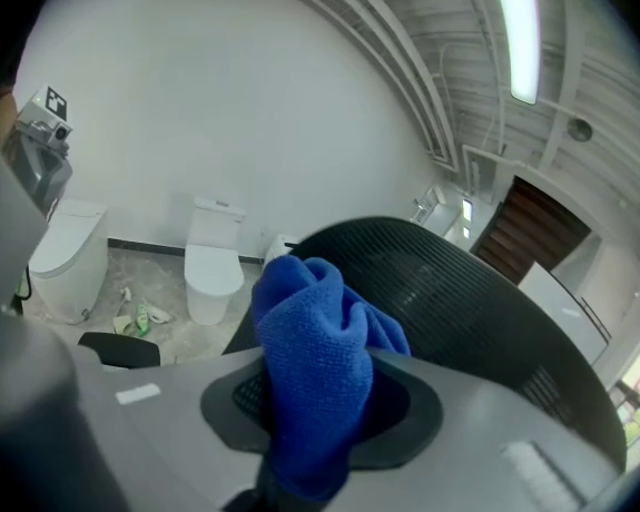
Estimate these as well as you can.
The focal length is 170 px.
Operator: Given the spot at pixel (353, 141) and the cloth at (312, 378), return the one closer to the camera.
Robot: The cloth at (312, 378)
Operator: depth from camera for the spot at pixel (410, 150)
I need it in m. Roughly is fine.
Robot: 2.0 m
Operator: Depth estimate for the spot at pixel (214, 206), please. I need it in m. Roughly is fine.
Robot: 1.0 m
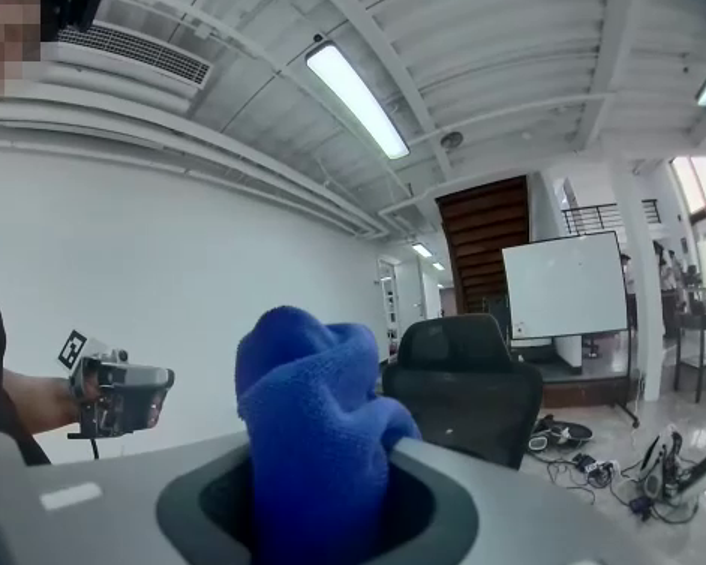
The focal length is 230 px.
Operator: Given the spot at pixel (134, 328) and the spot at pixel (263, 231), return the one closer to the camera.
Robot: The spot at pixel (134, 328)
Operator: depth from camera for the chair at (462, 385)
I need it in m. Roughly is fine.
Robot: 0.6 m
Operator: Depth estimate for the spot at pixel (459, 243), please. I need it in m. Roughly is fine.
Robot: 3.7 m
